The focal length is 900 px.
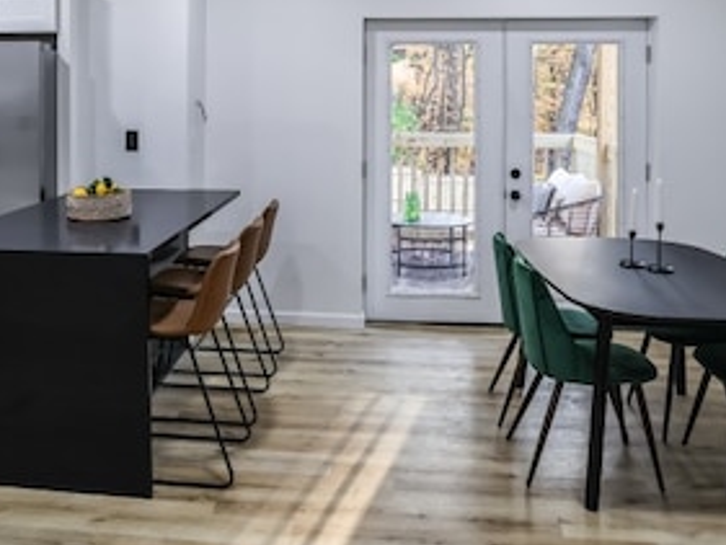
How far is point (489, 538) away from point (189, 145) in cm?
295

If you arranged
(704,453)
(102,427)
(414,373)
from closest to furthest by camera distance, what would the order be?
(102,427) → (704,453) → (414,373)

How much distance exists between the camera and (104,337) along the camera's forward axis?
10.6 feet

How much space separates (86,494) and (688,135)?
4.00 metres

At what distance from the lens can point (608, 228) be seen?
570cm

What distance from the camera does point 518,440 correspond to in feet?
13.1

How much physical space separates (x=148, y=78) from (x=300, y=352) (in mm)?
1812

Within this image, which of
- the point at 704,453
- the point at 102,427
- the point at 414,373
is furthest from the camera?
the point at 414,373

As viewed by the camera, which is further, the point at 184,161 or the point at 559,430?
the point at 184,161

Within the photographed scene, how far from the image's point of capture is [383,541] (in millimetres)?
3132

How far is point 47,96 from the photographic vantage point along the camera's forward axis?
4804 millimetres

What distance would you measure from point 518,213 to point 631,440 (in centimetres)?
192

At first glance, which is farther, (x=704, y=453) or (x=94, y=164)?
(x=94, y=164)

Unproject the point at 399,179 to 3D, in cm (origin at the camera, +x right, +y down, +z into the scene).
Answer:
(22, -60, 565)

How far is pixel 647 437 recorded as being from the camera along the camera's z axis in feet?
12.7

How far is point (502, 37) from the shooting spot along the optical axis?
5.46 m

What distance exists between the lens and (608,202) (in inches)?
222

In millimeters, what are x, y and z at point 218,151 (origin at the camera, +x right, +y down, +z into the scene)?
(-904, -759, 5463)

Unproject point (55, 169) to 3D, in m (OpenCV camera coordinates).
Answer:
(-1.79, -0.60, 5.04)

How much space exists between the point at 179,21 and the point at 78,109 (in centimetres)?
79

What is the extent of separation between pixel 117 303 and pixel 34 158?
6.55 feet

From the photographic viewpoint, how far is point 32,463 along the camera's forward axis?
3.38m
